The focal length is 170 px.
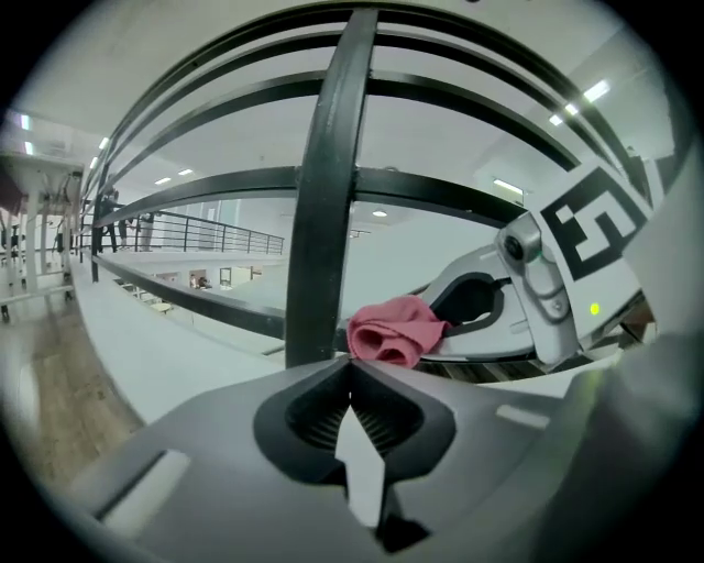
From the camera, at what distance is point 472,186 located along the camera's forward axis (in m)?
2.183

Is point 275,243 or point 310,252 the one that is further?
point 275,243

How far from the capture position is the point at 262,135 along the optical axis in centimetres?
284.7

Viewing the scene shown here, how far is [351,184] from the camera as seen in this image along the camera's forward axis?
0.162m

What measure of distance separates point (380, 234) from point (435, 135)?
3.274 meters

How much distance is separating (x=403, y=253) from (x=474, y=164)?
1992mm

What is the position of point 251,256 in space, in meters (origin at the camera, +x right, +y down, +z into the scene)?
(-3.207, -0.790, 4.976)

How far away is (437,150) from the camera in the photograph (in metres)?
2.917

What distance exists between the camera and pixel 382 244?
4.799 feet

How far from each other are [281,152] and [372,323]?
506.5cm

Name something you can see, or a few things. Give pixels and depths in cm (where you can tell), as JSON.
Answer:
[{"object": "post", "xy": [329, 198], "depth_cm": 16.5}, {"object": "cloth", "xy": [393, 329]}]

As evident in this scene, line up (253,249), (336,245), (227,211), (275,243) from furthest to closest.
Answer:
1. (275,243)
2. (253,249)
3. (227,211)
4. (336,245)

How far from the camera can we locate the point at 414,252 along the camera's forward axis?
4.696 feet

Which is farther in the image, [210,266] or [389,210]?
[389,210]

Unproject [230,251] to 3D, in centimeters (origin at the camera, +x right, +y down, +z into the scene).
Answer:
(-364.3, -90.9, 444.0)

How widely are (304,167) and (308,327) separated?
183mm

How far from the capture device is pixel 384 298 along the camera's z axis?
1.492 m

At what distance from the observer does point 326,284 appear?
0.179 metres
